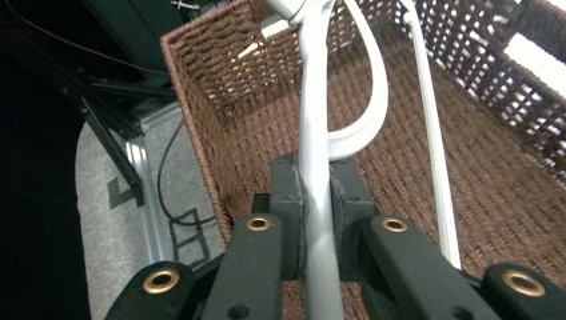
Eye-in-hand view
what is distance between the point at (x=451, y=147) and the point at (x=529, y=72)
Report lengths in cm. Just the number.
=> 8.4
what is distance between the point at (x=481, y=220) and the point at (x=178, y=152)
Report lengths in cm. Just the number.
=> 114.8
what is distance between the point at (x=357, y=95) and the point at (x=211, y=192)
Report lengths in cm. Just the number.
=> 21.8
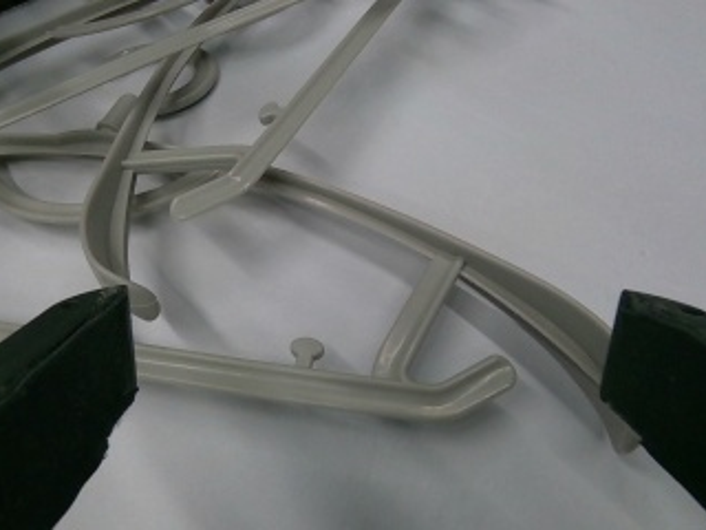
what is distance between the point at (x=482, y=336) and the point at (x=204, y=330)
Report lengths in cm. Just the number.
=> 9.5
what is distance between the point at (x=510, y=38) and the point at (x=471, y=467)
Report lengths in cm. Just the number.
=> 22.5
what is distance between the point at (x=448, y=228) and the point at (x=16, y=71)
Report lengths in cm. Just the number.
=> 25.1
